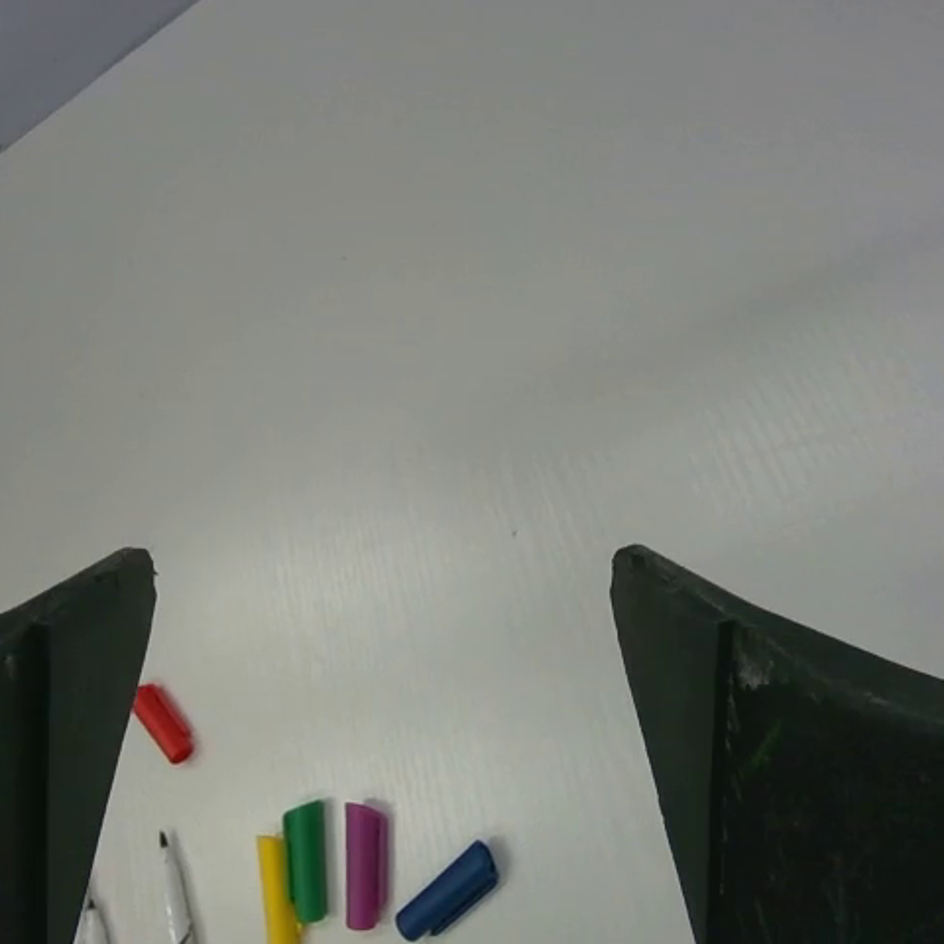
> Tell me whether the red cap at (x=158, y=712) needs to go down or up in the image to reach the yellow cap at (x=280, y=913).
down
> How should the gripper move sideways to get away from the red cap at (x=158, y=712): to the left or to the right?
right
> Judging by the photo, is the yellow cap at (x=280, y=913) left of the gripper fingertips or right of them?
left
